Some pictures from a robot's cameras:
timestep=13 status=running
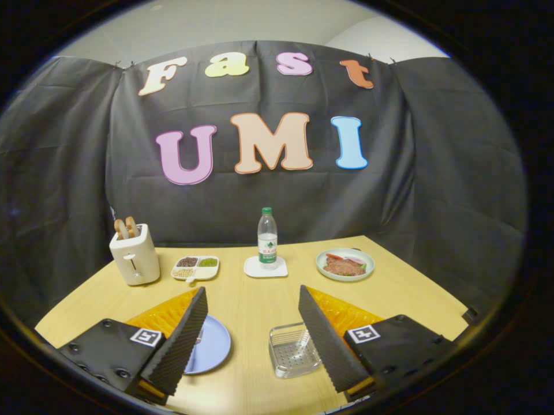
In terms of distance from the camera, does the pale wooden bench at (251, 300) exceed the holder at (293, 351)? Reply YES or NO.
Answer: YES
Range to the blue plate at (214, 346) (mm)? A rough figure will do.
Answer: 251 mm
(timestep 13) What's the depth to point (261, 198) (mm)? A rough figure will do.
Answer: 889 mm
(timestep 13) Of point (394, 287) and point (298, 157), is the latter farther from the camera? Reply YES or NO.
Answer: YES
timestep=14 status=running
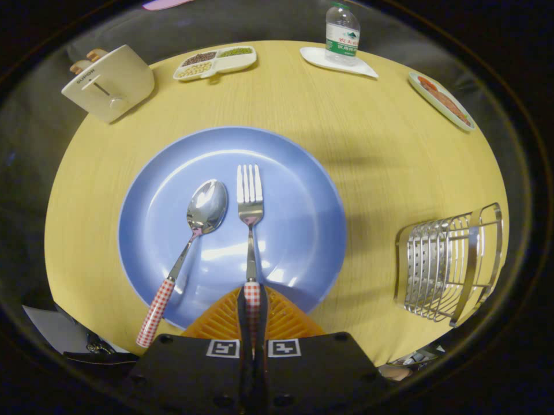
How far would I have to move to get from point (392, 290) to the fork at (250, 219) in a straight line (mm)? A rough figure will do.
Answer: 163 mm
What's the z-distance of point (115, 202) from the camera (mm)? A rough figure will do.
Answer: 177 mm
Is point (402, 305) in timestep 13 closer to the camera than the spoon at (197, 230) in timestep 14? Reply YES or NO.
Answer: NO
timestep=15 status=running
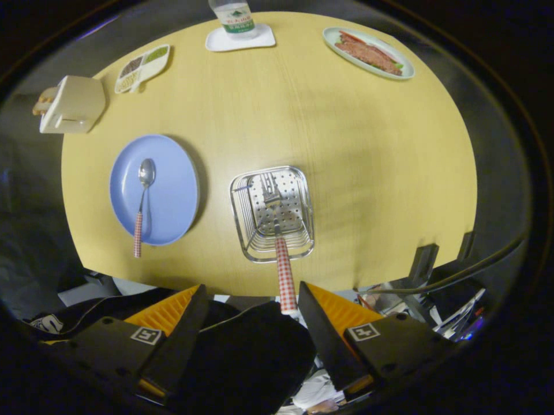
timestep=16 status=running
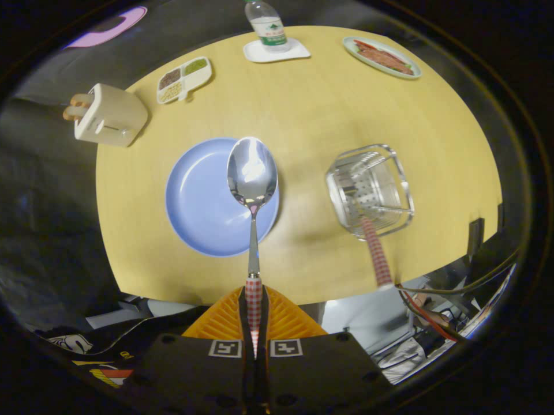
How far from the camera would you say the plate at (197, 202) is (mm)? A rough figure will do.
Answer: 312 mm
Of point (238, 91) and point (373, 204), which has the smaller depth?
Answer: point (373, 204)
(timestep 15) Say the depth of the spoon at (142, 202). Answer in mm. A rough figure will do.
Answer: 279 mm
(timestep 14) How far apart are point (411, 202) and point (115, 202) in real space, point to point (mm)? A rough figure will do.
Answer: 355 mm
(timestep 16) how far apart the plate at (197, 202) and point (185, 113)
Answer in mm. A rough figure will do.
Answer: 232 mm
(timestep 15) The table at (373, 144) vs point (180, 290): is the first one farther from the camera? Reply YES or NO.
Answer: NO
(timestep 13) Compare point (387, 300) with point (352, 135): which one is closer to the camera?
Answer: point (387, 300)
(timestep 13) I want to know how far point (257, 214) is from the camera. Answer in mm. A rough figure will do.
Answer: 897 mm
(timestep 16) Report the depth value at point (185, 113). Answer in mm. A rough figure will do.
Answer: 328 mm
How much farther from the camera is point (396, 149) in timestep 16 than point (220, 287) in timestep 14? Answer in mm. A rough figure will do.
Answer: 112 mm
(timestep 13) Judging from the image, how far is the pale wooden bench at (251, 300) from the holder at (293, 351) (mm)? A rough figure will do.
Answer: 207 mm
